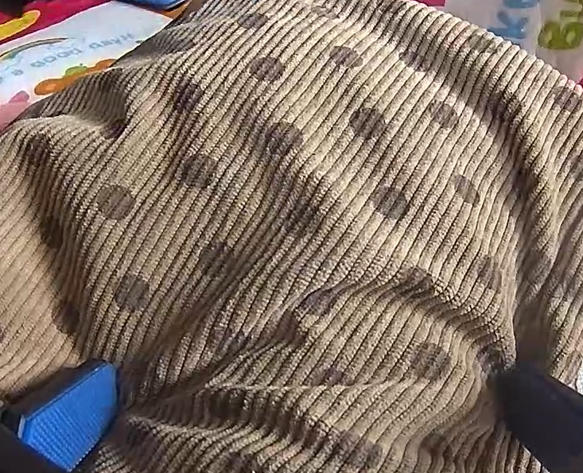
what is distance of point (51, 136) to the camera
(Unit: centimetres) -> 15 cm.
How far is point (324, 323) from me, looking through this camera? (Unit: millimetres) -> 135 mm.
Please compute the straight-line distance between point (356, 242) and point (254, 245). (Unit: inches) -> 1 in.
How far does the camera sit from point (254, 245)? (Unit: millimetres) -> 147 mm.
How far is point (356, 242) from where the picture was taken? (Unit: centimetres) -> 14 cm.
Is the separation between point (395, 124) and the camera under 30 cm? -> Yep.
